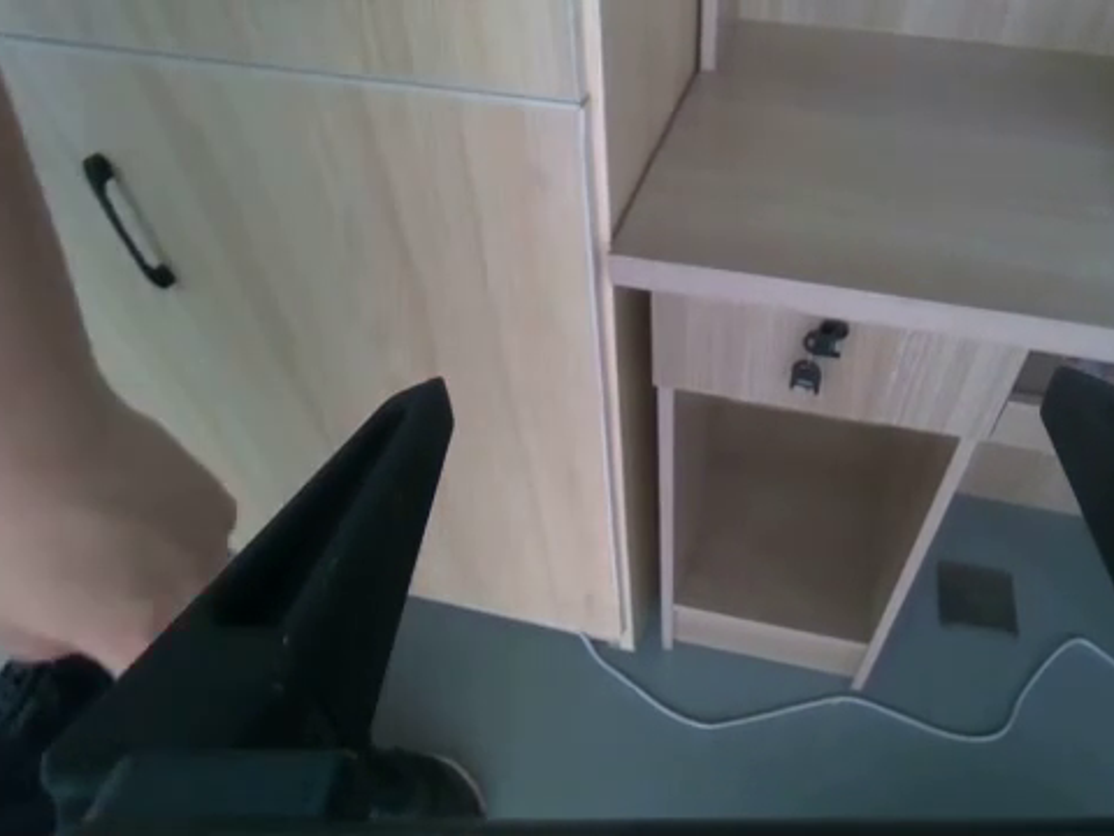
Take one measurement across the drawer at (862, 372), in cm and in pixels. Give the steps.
Actual size ≈ 27.2 cm
Opposite edges: (656, 339), (1007, 395)
Size in pixels = √((1007 − 656)² + (395 − 339)²) = 355 px
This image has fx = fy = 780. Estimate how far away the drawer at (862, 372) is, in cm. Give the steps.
Distance from the camera = focal length × actual size ÷ size in pixels = 780 × 27.2 ÷ 355 = 59.8 cm
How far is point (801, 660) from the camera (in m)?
1.032
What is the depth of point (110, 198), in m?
0.620
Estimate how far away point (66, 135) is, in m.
0.585
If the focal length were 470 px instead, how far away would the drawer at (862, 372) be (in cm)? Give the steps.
Distance from the camera = focal length × actual size ÷ size in pixels = 470 × 27.2 ÷ 355 = 36.0 cm
